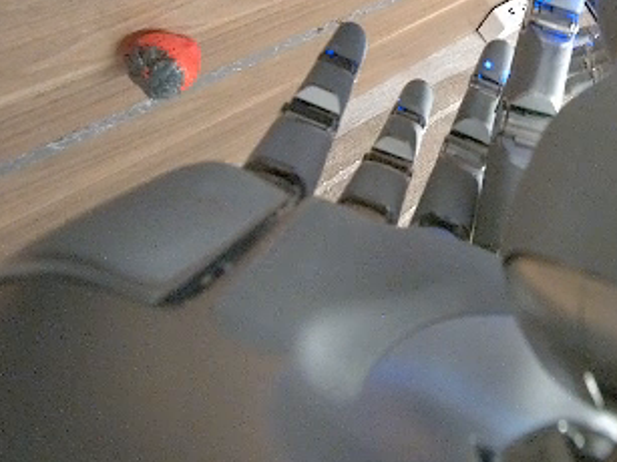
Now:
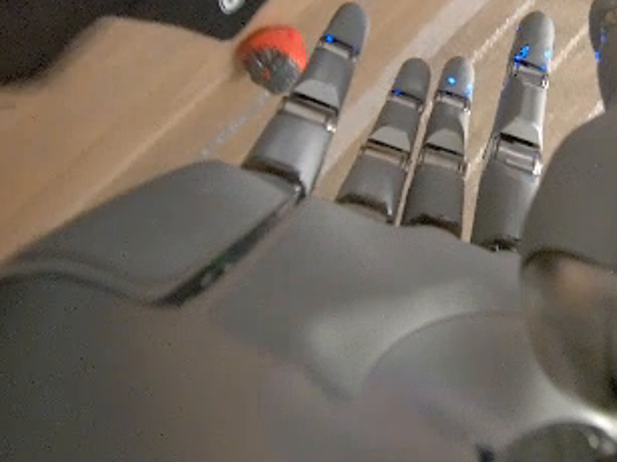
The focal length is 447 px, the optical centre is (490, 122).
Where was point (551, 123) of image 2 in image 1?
hidden
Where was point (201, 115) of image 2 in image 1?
[59, 100]
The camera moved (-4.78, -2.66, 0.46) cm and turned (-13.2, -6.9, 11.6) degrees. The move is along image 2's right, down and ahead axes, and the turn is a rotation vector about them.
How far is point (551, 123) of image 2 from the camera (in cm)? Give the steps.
In image 1: hidden, so can't triangulate
Estimated depth ≈ 76.3 cm
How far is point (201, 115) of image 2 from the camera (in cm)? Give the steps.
In image 1: (59, 100)
Lens distortion: small
Corrected for the turn = (59, 100) rotated by (13.2, 6.9, -11.6) degrees = (141, 78)
Disparity in x = 141 - 201 = -60 px
Pixels from centre = 141 - 490 = -349 px
Depth = (focal length * move right - pixels from centre * move ahead) / disparity = (447 * (-4.78) - (-349) * 0.46) / (-60) = (-2136.66 - (-160.54)) / (-60) = -1976.12 / (-60) = 32.9 cm
